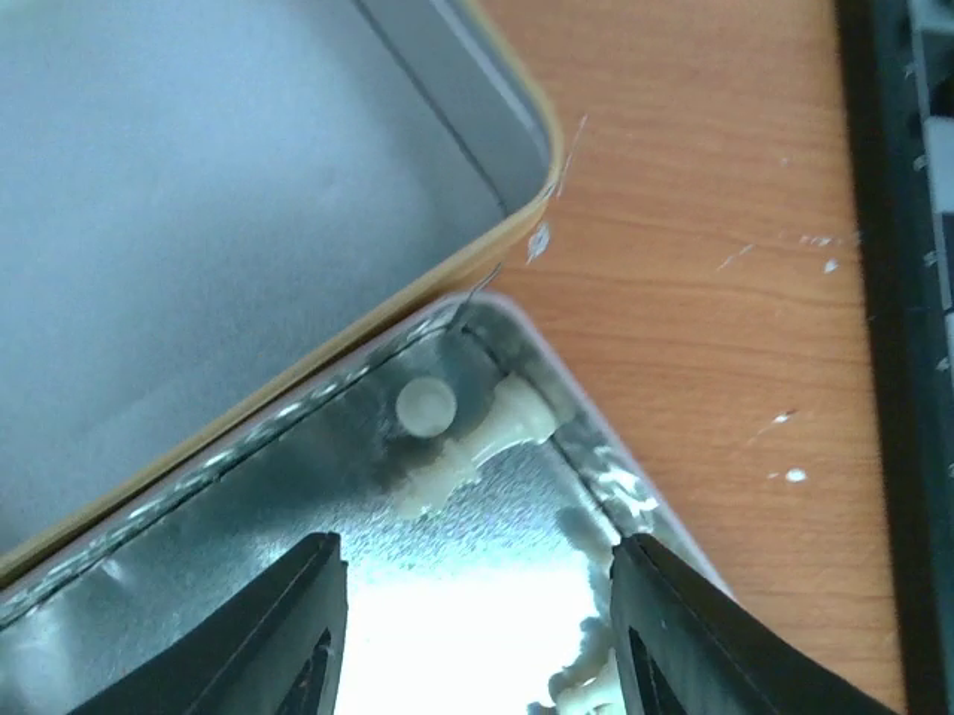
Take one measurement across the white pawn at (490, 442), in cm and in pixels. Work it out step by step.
Physical size ≈ 4.5 cm
Endpoints: (412, 518), (540, 394)
Size in the image = √((540 − 412)² + (518 − 394)²) = 178 px
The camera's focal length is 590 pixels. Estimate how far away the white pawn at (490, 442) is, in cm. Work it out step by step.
Distance from the camera = focal length × physical size / size in the image = 590 × 4.5 / 178 = 14.9 cm
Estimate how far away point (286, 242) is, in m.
0.165
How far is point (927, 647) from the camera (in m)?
0.172
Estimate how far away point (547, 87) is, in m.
0.186
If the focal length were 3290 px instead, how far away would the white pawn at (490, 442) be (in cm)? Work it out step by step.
Distance from the camera = focal length × physical size / size in the image = 3290 × 4.5 / 178 = 83.2 cm
